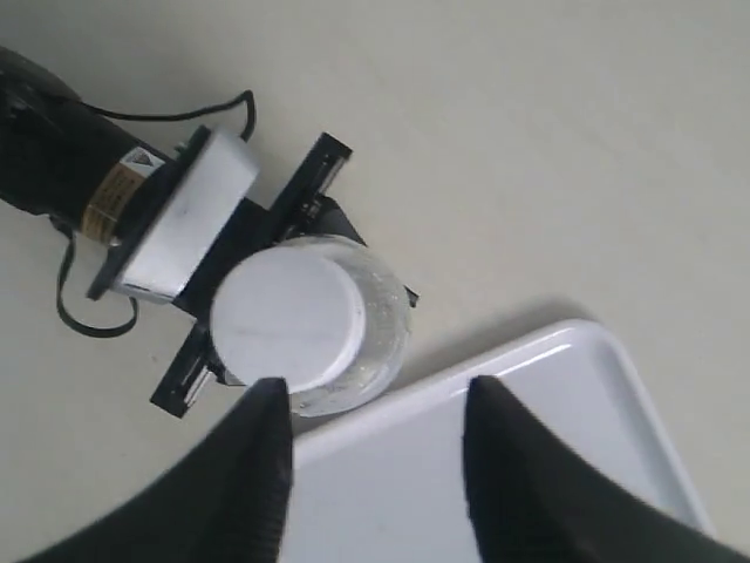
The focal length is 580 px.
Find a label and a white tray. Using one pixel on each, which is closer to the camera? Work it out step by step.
Label: pixel (125, 176), depth ≈ 27.5 cm
White tray: pixel (379, 480), depth ≈ 36.4 cm
Depths: 27.5 < 36.4
Closer: label
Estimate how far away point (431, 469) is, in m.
0.363
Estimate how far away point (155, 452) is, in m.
0.373
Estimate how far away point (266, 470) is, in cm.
9.4
